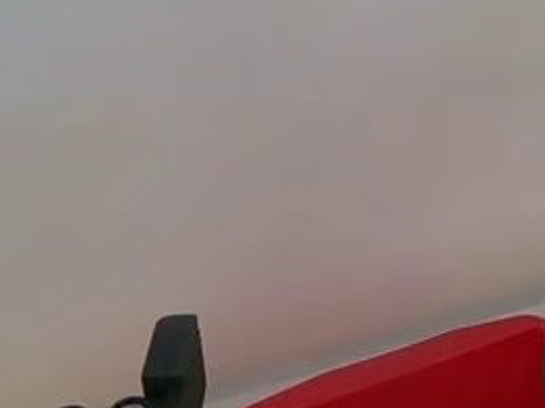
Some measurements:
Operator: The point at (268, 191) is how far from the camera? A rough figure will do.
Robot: 16 inches.
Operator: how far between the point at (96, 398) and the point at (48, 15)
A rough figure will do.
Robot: 8 inches.
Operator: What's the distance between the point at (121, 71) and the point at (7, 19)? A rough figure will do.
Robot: 2 inches.
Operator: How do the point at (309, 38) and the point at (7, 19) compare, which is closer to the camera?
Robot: The point at (7, 19).
